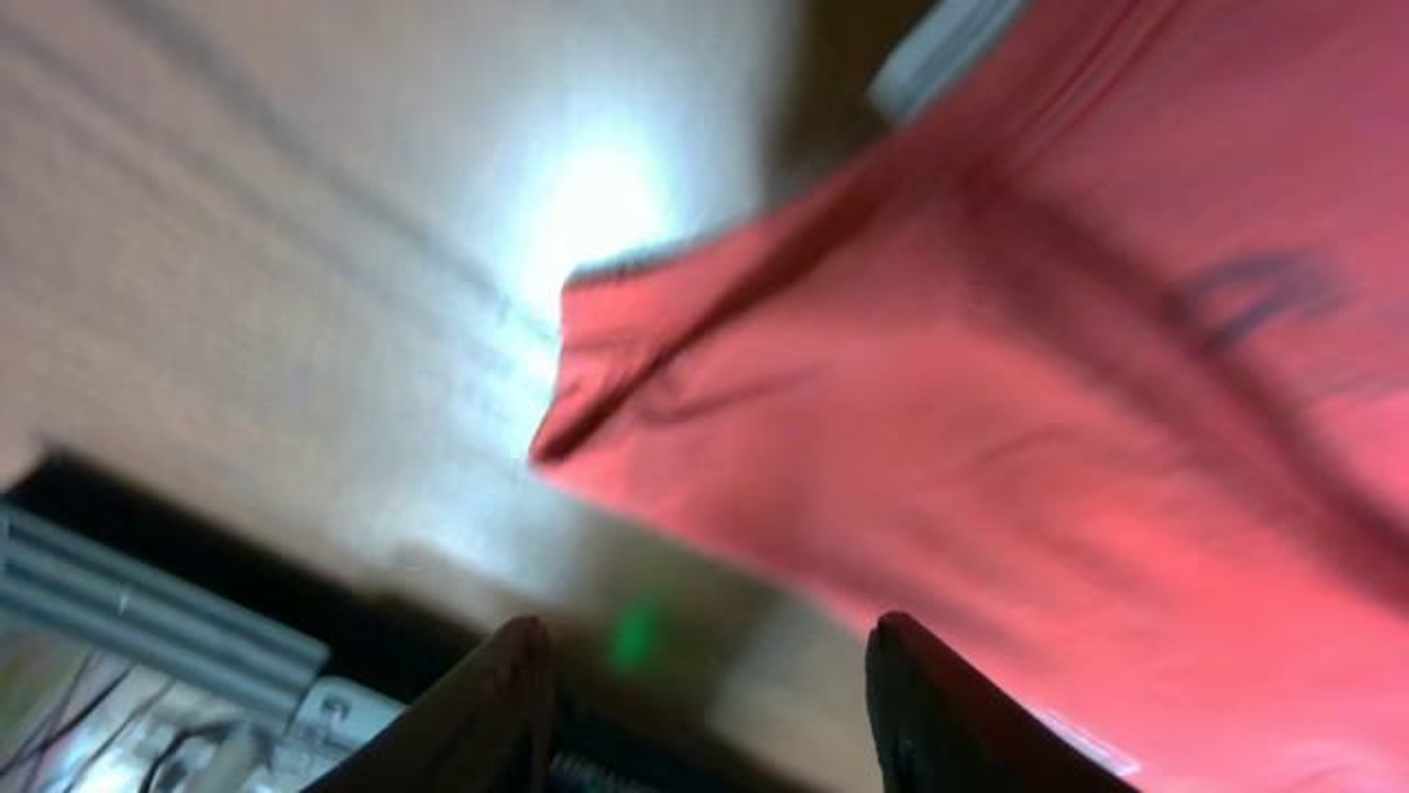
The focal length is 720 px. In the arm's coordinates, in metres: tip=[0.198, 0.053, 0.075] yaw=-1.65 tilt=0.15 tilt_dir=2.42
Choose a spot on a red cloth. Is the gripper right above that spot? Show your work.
Red cloth: at (1005, 397)
Where the gripper would land: (739, 334)
Offset right in the picture: about 0.064 m
Offset up in the picture: about -0.013 m
Picture right, in the arm's axes = (cos(yaw), sin(yaw)) = (cos(-1.65), sin(-1.65)) = (-0.079, -0.997)
Picture up, in the arm's axes = (-sin(yaw), cos(yaw)) = (0.997, -0.079)
Move = offset right * picture right + offset up * picture up = 0.064 * (-0.079, -0.997) + (-0.013) * (0.997, -0.079) = (-0.018, -0.063) m
Target = tip + move = (0.198, 0.053) + (-0.018, -0.063) = (0.180, -0.010) m
Distance to move = sqrt((-0.018)^2 + (-0.063)^2) = 0.066 m
Lined up (within 0.02 m)? 0.066 >= 0.02, so no
